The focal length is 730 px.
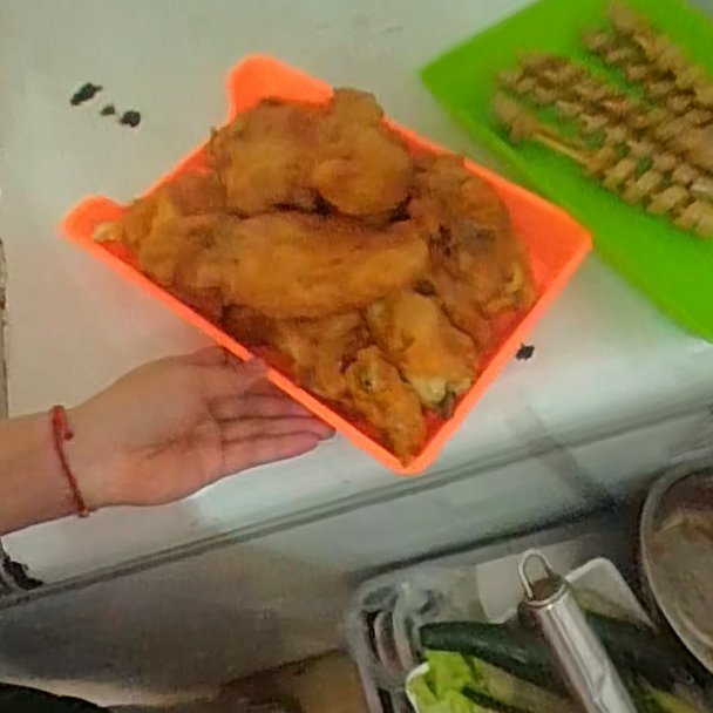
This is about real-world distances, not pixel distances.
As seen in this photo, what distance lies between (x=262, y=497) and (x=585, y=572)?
330mm

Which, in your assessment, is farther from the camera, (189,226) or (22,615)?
(22,615)

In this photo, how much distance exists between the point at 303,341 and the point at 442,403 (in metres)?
0.090

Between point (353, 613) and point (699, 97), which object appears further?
point (353, 613)

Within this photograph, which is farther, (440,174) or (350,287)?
(440,174)

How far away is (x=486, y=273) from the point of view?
441 millimetres

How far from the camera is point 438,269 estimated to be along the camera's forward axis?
448 millimetres

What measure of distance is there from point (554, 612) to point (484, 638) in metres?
0.340

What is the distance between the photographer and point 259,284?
42.3 centimetres

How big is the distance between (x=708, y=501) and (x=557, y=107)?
384mm

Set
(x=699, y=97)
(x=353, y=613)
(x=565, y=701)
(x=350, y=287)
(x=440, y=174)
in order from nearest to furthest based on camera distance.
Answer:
(x=350, y=287) → (x=440, y=174) → (x=699, y=97) → (x=565, y=701) → (x=353, y=613)

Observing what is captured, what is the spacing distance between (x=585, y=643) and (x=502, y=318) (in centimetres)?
21.3

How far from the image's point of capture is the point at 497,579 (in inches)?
27.05

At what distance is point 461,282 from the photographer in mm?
445

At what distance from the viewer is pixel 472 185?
1.457 feet

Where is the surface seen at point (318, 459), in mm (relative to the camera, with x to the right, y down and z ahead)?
(-23, 61, 436)

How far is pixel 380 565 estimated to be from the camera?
69.0 cm

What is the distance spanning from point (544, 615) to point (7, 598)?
375 mm

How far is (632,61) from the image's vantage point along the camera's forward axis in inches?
20.94

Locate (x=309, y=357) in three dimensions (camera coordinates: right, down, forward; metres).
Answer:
(-0.028, 0.000, 0.437)

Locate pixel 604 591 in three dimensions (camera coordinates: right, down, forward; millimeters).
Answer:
(215, 204, 636)

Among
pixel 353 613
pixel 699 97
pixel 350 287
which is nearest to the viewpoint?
pixel 350 287

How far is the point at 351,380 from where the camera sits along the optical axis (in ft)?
1.359
